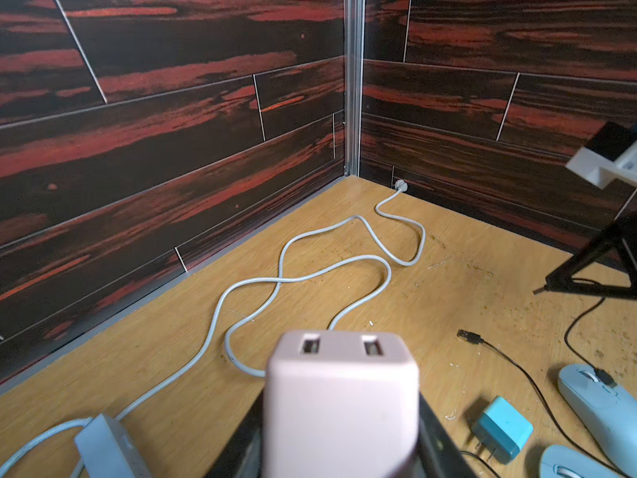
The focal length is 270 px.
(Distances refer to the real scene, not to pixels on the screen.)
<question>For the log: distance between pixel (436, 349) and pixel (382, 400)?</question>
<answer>34.0 centimeters.</answer>
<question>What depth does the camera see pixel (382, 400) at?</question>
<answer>6.7 centimeters.</answer>
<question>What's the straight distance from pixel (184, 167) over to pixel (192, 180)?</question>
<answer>2.4 centimeters.</answer>
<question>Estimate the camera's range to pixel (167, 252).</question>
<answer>47.1 centimeters.</answer>
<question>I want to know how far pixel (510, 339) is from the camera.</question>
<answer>35.7 centimeters.</answer>
